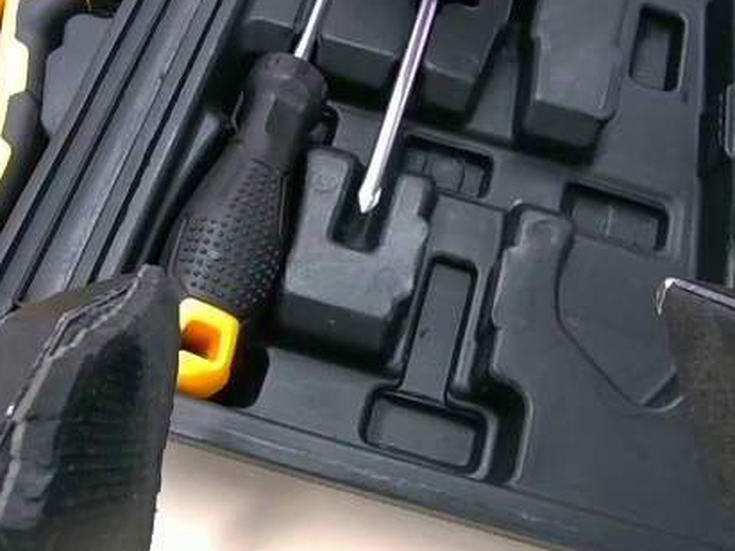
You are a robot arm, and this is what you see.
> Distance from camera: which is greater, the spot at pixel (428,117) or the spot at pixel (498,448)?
The spot at pixel (428,117)
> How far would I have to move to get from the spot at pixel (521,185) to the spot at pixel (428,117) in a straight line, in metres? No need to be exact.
0.03 m
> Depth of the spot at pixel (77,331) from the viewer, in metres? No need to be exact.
0.07 m
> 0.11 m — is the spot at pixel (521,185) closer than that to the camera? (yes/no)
No
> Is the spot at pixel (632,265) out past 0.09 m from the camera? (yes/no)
Yes
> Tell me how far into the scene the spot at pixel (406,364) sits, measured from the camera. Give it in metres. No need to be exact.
0.15 m
